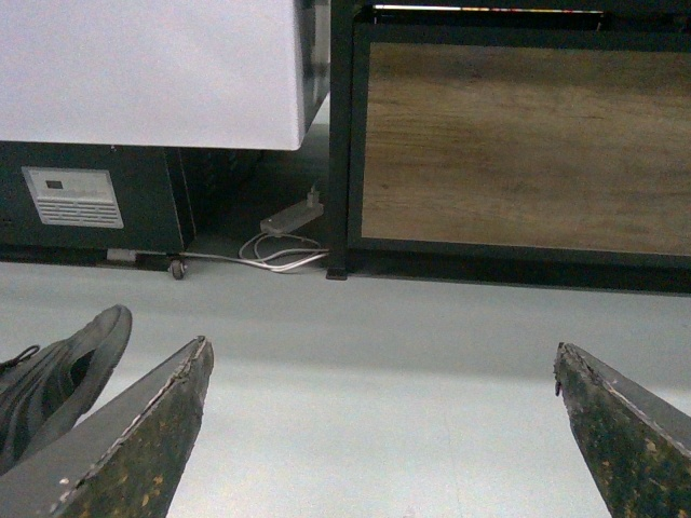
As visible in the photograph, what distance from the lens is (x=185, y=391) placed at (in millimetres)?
84

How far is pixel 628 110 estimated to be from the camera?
79.5cm

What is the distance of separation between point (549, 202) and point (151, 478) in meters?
0.958

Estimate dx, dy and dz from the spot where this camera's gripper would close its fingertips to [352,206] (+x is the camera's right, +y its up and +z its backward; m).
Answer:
(0.008, 0.144, -0.837)

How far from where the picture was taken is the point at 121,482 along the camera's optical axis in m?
0.066

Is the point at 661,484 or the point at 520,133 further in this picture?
the point at 520,133

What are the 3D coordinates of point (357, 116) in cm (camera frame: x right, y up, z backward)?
(2.6, 28.9, -84.3)

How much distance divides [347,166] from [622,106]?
530mm

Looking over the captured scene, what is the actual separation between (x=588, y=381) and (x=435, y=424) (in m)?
0.682

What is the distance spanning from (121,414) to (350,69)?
833mm

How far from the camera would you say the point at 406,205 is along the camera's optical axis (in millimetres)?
930

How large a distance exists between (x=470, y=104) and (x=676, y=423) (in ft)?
2.732

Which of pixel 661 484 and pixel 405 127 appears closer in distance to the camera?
pixel 661 484

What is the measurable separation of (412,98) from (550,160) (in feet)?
0.989

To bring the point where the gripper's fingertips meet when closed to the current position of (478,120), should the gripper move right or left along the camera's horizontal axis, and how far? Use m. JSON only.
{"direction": "right", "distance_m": 0.250}

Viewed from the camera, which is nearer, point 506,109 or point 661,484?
point 661,484

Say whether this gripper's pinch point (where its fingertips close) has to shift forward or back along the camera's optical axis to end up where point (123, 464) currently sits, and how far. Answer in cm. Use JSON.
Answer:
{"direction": "back", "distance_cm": 3.6}

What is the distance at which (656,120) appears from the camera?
0.799 meters

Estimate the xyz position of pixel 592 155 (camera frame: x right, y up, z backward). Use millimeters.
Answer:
(488, 212, -842)

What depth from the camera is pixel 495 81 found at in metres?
0.789

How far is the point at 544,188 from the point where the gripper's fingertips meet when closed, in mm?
898

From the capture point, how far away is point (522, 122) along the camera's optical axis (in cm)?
82.2

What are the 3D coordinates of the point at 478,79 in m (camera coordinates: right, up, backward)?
(0.248, 0.340, -0.790)

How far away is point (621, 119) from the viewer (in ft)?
2.637

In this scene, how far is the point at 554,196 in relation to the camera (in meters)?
0.891
